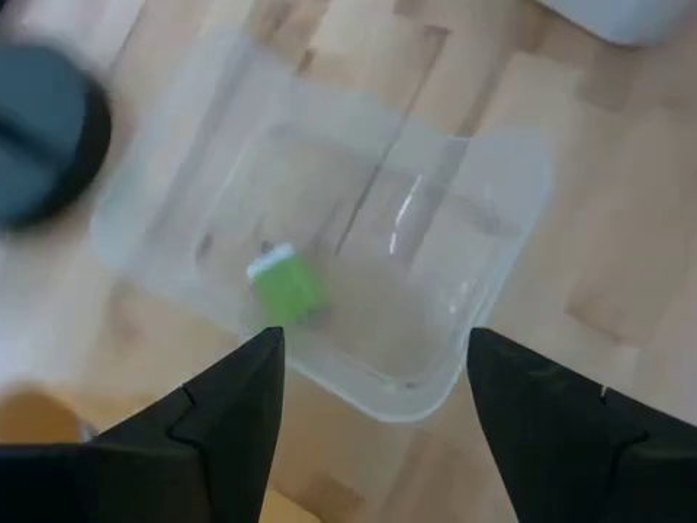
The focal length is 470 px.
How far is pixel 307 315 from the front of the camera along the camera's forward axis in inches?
11.36

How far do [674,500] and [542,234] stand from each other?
0.24 m

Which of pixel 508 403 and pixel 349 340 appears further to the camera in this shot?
pixel 349 340

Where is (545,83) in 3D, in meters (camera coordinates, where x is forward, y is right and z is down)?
(0.293, 0.121, -0.110)

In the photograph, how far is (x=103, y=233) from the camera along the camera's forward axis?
32.7cm

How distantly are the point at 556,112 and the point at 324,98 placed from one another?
147mm

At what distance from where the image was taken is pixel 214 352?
0.29m

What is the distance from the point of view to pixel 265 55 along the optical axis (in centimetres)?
33.3

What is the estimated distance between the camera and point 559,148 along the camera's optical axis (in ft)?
0.93

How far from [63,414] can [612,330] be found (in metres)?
0.31

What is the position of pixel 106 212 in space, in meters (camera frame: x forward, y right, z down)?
(0.330, -0.173, -0.035)

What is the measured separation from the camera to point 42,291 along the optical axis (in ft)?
1.07

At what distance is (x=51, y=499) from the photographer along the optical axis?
34 millimetres

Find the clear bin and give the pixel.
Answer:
(331, 276)

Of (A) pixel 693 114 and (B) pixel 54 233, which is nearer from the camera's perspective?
(A) pixel 693 114

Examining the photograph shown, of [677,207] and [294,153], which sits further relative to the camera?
[294,153]

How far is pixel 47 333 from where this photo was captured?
1.048 feet

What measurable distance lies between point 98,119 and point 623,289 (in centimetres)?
35.7
